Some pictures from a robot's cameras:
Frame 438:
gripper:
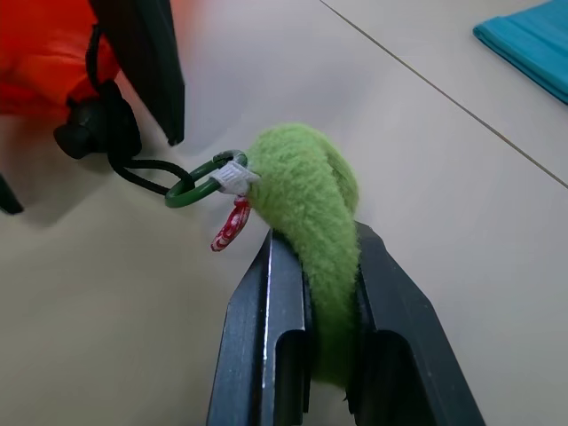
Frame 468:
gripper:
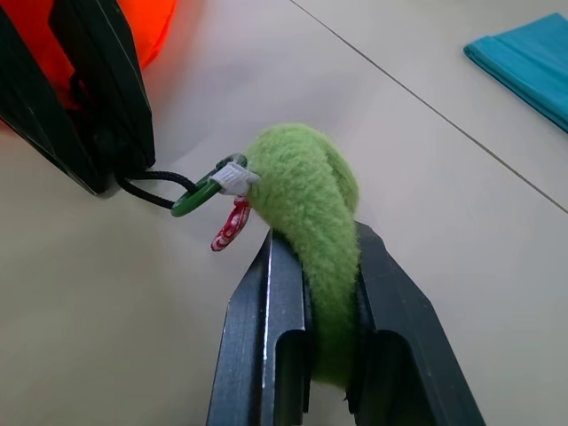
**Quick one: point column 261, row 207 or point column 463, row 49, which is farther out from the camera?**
point column 463, row 49

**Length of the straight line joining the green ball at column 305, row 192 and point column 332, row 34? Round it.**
8 inches

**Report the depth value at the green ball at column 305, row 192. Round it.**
3 inches

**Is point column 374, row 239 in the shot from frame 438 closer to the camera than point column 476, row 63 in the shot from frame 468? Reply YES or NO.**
YES

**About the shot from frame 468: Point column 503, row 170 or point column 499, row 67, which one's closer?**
point column 503, row 170

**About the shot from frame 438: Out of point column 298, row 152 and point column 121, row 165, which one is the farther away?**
point column 121, row 165

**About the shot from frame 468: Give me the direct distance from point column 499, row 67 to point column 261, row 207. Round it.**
10 inches

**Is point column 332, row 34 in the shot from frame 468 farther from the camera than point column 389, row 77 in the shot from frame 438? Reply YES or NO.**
YES

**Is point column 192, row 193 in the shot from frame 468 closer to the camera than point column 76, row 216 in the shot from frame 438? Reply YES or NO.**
YES

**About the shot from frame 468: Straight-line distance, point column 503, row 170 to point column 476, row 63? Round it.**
4 inches

